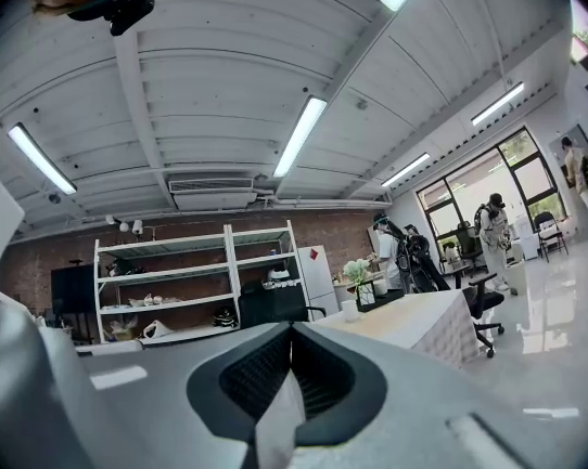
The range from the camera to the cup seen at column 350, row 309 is 2.4 feet.
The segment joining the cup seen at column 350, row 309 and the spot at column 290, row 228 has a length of 6.5 feet.
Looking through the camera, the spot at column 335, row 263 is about 11.5 feet away.
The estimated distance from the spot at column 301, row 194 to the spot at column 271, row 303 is 8.9 feet.
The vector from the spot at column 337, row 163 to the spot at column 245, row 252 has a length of 7.8 feet.
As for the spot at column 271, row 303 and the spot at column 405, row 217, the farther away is the spot at column 405, row 217.
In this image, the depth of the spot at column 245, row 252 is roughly 9.4 feet.
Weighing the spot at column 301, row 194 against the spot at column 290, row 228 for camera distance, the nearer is the spot at column 290, row 228.
